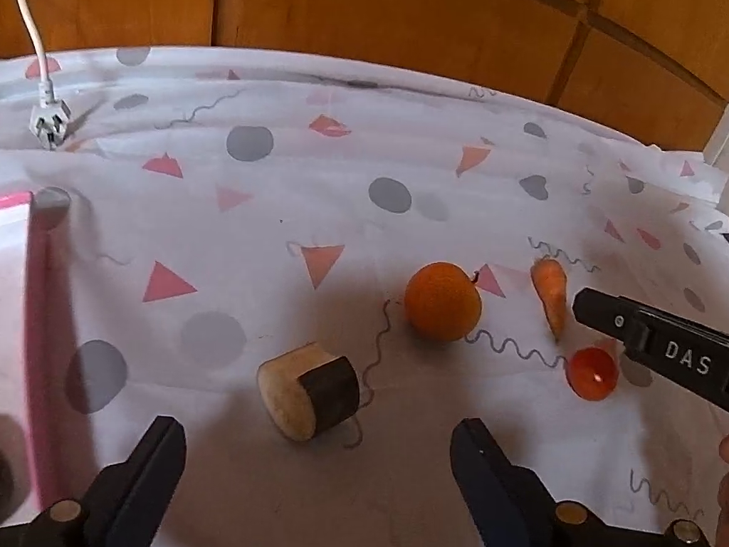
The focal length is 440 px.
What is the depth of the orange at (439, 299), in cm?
20.6
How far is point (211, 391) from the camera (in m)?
0.170
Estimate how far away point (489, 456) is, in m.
0.092
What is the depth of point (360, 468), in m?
0.161
